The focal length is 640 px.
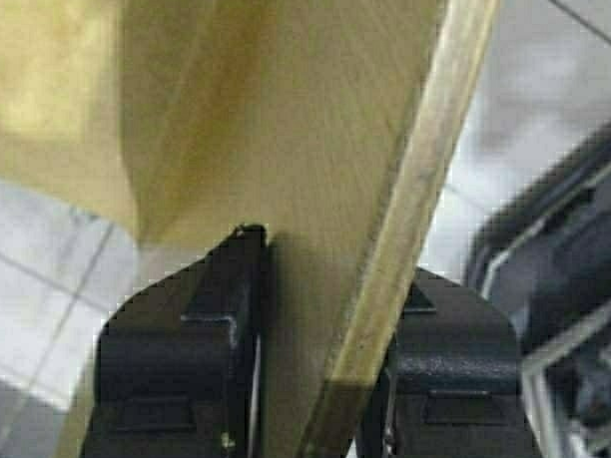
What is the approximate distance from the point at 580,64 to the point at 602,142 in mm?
114

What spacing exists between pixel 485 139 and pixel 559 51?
0.148 m

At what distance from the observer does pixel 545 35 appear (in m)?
0.782

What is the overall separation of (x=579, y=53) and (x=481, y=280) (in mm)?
368

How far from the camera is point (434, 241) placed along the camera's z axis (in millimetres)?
973

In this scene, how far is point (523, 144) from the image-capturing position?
2.838ft

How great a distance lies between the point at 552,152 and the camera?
865 mm

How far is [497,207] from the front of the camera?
0.925m

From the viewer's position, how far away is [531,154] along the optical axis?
0.871 metres

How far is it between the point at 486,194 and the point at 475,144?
0.082m

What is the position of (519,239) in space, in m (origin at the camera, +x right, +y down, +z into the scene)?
(0.313, 0.016, 0.925)

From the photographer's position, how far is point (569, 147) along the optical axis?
33.76 inches

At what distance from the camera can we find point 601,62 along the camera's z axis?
789 mm

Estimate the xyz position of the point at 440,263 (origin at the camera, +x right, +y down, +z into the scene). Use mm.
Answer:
(210, 54, 993)

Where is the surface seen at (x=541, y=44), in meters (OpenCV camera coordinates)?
(0.297, -0.233, 0.789)

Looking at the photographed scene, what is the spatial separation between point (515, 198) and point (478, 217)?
60mm

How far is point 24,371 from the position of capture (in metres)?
1.277
